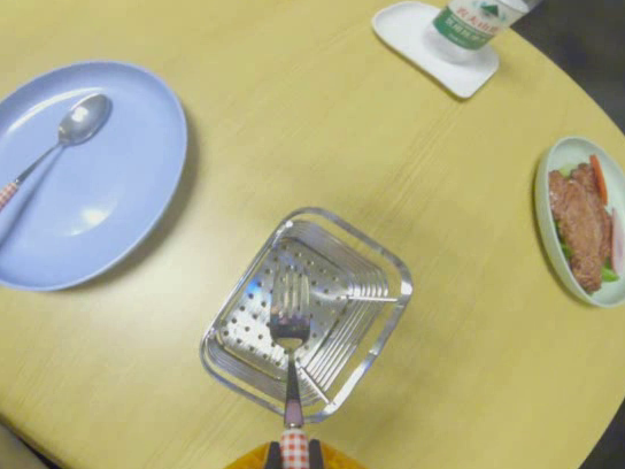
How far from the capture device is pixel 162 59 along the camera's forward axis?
0.298 metres

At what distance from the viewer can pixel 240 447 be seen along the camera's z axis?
0.243m

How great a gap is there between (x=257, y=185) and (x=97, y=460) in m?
0.297

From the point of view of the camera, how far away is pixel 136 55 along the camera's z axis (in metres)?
0.294

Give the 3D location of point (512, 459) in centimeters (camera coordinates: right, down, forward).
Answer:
(21.5, 25.1, 27.9)

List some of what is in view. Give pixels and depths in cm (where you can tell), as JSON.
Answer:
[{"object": "perforated metal cutlery holder", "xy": [306, 312]}, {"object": "round blue plate", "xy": [70, 175], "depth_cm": 25.7}]

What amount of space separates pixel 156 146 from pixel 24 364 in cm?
23.4

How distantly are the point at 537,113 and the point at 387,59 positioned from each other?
0.189 metres

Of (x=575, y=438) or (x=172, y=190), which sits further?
(x=575, y=438)

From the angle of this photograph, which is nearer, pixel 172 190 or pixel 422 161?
pixel 172 190

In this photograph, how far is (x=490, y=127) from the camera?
34.4 centimetres

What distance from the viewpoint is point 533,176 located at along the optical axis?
0.343m

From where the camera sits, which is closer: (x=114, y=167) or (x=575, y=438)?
(x=114, y=167)

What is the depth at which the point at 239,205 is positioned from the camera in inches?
11.18

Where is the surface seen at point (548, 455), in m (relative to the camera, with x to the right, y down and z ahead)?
(0.275, 0.266, 0.287)

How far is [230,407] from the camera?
0.249m

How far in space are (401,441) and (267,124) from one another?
0.326 metres

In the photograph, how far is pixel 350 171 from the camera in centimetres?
30.6
